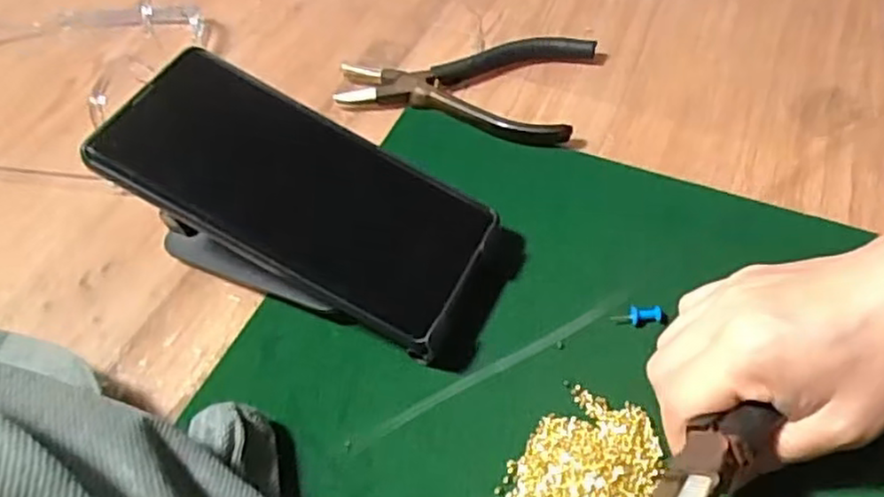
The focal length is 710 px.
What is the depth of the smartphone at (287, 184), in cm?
31.2
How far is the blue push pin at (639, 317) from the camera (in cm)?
31.5
